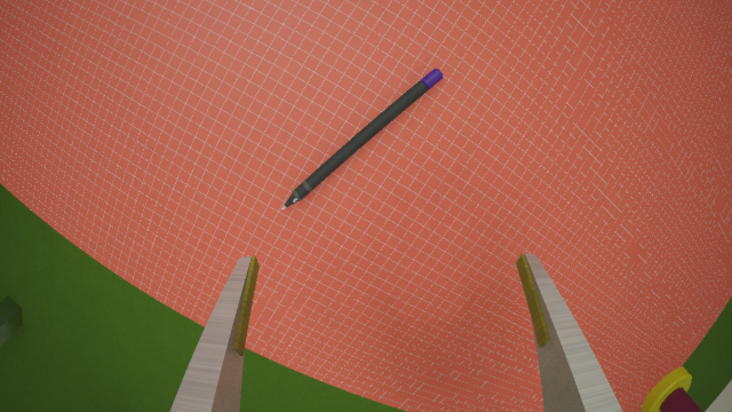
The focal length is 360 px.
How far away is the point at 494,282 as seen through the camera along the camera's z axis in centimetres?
25.5

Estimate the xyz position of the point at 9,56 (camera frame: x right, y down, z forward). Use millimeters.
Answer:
(-296, -124, 172)

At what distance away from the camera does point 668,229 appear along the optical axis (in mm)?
255

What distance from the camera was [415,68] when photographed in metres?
0.205

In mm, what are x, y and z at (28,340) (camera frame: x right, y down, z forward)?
(-1948, 775, 1299)

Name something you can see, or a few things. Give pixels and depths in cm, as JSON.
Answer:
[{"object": "pen", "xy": [365, 135], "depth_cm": 20.9}]

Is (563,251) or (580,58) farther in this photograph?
(563,251)

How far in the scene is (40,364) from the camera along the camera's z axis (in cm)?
135.6

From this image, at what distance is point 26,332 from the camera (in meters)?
1.281

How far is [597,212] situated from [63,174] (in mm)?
422

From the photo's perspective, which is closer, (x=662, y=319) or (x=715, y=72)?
(x=715, y=72)

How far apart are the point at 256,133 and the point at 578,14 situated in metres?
0.235

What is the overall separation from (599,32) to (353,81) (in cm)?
18.4

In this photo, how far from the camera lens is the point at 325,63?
20.1 cm

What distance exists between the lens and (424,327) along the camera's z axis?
264mm

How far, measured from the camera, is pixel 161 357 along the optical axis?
1331 millimetres

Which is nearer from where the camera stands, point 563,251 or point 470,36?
point 470,36

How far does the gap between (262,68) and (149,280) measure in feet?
0.595
